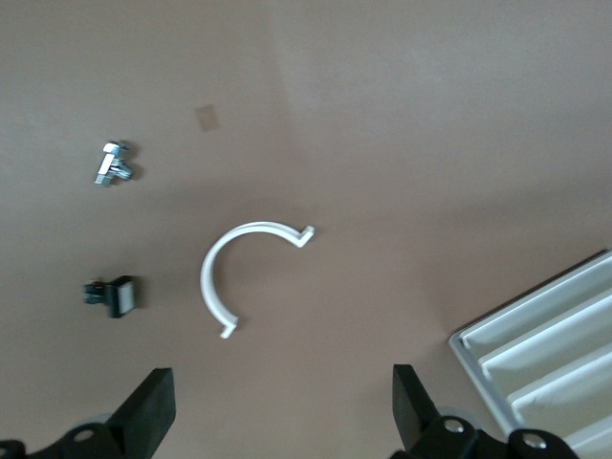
- Advance the TCP 0.4 m along its approach direction: would it remain short of the strip at pixel 207,277?
- No.
- Advance the TCP 0.67 m along its approach direction: would it remain short of the small black clip at pixel 115,295?
- No.
- The strip at pixel 207,277 - right of the hand or not?
- No.
- In the left-right direction, how far is the small black clip at pixel 115,295 from the fingers in meters?
- 0.245 m left.
